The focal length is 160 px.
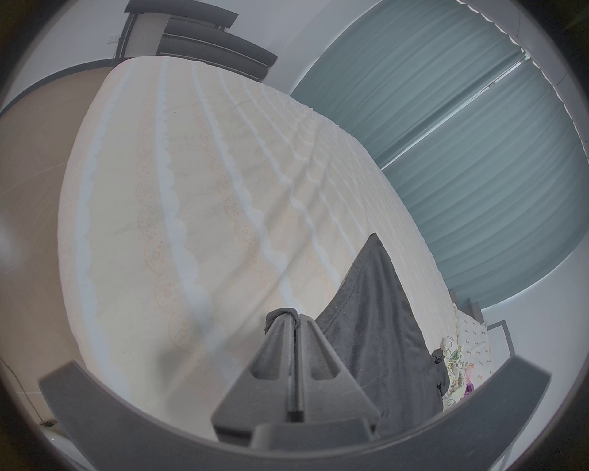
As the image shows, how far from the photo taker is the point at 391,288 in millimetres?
264

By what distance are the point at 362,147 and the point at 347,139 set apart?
34.1cm

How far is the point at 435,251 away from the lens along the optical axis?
119.9 centimetres

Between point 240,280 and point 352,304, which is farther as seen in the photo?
point 352,304

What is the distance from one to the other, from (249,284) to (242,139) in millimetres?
213

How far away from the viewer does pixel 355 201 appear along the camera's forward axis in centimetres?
36.6

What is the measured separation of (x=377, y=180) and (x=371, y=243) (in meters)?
0.568

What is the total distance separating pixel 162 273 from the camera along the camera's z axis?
3.55 inches

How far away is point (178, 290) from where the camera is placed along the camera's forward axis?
9.2 centimetres

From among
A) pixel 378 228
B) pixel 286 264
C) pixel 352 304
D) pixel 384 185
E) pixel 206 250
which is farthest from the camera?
pixel 384 185

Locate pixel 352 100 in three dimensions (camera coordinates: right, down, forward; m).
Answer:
(0.608, -1.409, 1.295)

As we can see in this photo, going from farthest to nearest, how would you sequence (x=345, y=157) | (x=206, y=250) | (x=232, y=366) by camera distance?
(x=345, y=157) → (x=206, y=250) → (x=232, y=366)

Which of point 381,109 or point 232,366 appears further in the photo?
point 381,109

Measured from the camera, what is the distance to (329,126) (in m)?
0.681

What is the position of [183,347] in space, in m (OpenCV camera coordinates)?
(-0.071, 0.072, 0.076)

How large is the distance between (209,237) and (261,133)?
0.231 metres

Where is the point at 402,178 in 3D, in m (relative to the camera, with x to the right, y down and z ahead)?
(1.001, -0.531, 1.255)

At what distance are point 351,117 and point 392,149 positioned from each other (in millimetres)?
546

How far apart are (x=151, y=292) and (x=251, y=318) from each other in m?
0.075

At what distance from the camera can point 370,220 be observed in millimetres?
371

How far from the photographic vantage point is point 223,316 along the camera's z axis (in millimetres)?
102

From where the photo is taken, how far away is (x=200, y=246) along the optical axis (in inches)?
4.57

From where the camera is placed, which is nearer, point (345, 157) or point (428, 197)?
point (345, 157)
